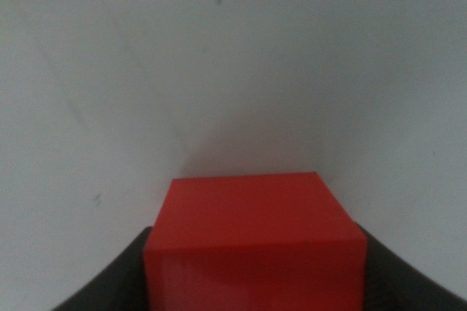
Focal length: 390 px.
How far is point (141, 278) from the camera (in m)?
0.092
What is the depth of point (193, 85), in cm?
13.2
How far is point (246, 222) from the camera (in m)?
0.105
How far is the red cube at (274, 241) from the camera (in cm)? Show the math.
Actual size ≈ 5.5 cm
Endpoints: (147, 241), (366, 241)
Size in pixels = 366 - 147 = 219 px
Distance = focal length × actual size / size in pixels = 390 × 5.5 / 219 = 9.8 cm
